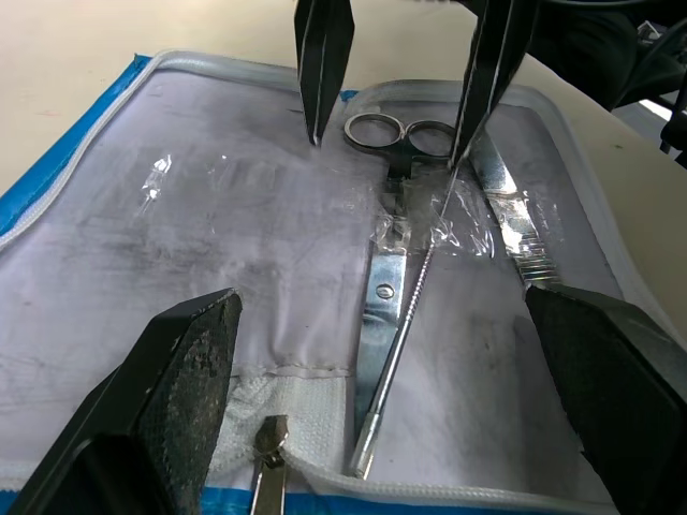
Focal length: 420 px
Query: how far away is the spot at pixel x=165, y=359 from the spot at pixel x=107, y=263
Options: 2.2in | 1.0in
Result: 2.2in
Query: Any idea how far the flat serrated silver forceps near x=513, y=231 is from the spot at pixel x=537, y=484?
Options: 2.7in | 5.8in
Result: 2.7in
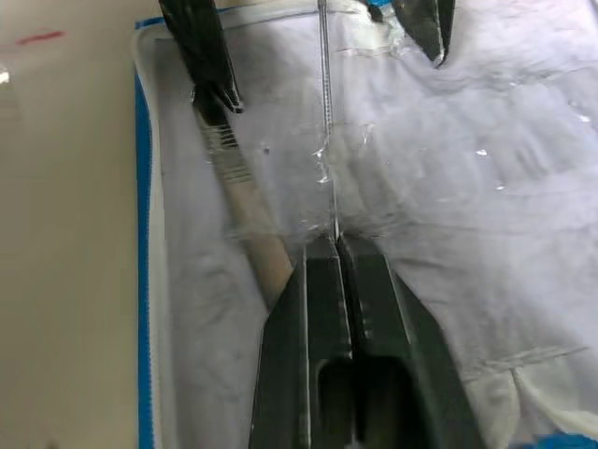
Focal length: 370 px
Query: how far away is the flat ridged handle near x=235, y=179 from the spot at pixel x=548, y=298
Options: 3.7in | 0.8in | 1.8in
Result: 3.7in
Query: Any idea how far the spot at pixel x=334, y=312 is from the spot at pixel x=201, y=251?
Options: 2.1in | 1.4in | 4.6in | 3.1in
Result: 2.1in
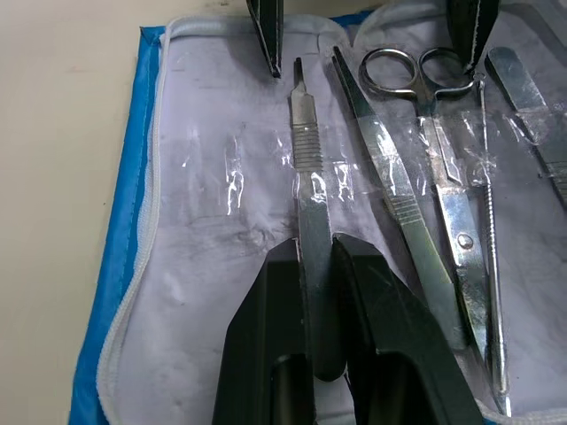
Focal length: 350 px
Query: how far away is the spot at pixel x=200, y=362 from the flat scalpel-like handle near x=306, y=150
Options: 1.3in | 2.9in
Result: 2.9in
Query: Any idea how far the spot at pixel x=325, y=210 is from the spot at pixel x=229, y=19?
Options: 14.1in | 4.0in | 2.1in | 7.5in
Result: 4.0in
